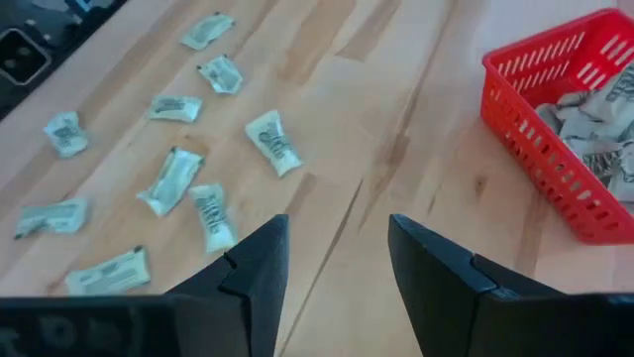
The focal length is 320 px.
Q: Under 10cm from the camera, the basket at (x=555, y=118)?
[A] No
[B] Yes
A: [A]
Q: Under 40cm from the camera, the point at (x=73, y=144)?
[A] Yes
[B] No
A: [A]
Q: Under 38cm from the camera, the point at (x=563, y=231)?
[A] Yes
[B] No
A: [A]
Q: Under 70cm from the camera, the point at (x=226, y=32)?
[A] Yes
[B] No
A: [A]
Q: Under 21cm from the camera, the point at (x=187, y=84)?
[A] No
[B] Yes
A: [A]
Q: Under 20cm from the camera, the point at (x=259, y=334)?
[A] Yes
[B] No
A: [A]
